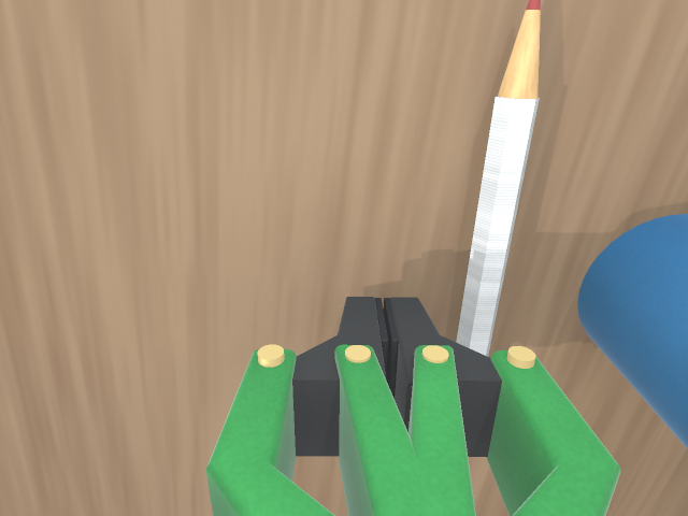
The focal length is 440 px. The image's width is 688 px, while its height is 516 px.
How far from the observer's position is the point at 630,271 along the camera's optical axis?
91 mm

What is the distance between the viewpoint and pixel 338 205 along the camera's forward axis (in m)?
0.10

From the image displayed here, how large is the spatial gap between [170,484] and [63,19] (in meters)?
0.12

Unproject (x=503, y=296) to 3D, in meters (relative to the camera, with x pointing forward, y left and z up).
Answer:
(0.106, -0.038, -0.009)

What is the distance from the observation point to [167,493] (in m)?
0.14

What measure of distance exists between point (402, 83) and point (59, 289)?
0.09 m

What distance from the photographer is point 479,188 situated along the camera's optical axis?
95 mm

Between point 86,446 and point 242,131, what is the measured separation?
0.10m

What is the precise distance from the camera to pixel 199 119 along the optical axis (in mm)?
89

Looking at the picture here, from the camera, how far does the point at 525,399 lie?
0.224ft

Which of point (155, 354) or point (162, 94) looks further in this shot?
point (155, 354)

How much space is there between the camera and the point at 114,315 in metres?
0.11

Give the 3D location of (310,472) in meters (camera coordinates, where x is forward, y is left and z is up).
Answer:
(0.131, 0.010, -0.064)

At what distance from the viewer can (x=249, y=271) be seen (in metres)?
0.10

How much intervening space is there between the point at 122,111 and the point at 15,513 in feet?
0.44

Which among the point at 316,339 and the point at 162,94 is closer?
the point at 162,94

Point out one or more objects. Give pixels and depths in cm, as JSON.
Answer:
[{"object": "pencil", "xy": [501, 185], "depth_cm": 8.7}]
